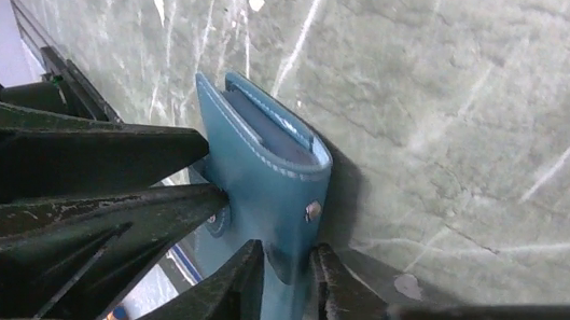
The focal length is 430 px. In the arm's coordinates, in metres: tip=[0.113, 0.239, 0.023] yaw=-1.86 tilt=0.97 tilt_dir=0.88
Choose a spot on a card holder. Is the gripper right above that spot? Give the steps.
Card holder: at (268, 161)
Going straight down, the gripper lands at: (295, 244)
Offset right in the image ≈ -0.002 m
Offset up in the image ≈ 0.034 m
Image right, in the arm's axes = (cos(yaw), sin(yaw)) = (cos(-1.86), sin(-1.86)) = (-0.285, -0.958)
Image up, in the arm's axes = (-sin(yaw), cos(yaw)) = (0.958, -0.285)
Move = offset right × image right + offset up × image up = -0.002 × (-0.285, -0.958) + 0.034 × (0.958, -0.285) = (0.033, -0.008) m
Goal = tip + move = (0.113, 0.239) + (0.033, -0.008) = (0.146, 0.231) m
Distance to move = √(0.033² + (-0.008)²) = 0.034 m
Lined up (within 0.02 m)? 0.034 ≥ 0.02, so no
